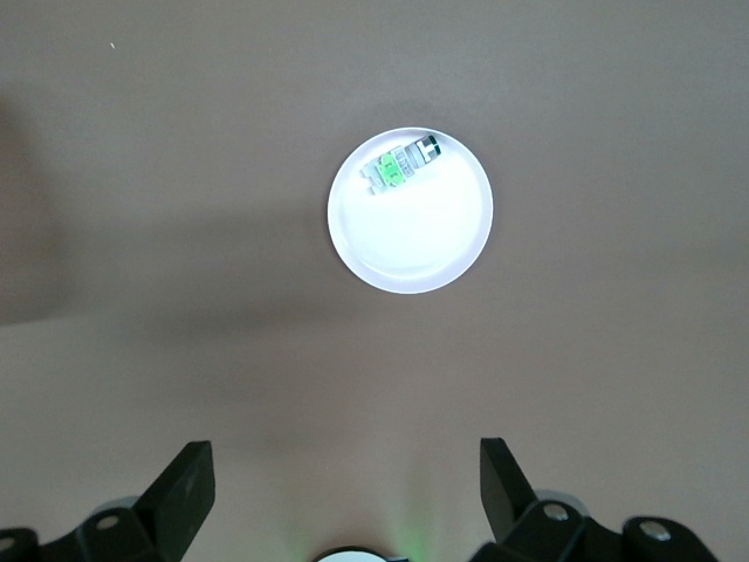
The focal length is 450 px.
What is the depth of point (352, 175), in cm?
49.8
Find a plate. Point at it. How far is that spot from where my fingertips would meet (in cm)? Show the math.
Where the fingertips would meet: at (347, 447), depth: about 16.4 cm
Plate: at (410, 239), depth: about 52.6 cm
Forward = object depth - fingertip depth = 52.6 - 16.4 = 36.2 cm
Right of the fingertips: about 4.9 cm
Down from the fingertips: about -11.0 cm
Total distance = sqrt(forward^2 + right^2 + down^2) = sqrt(36.2^2 + 4.9^2 + (-11.0)^2) = 38.2 cm
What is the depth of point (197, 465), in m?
0.14
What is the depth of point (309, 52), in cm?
46.6
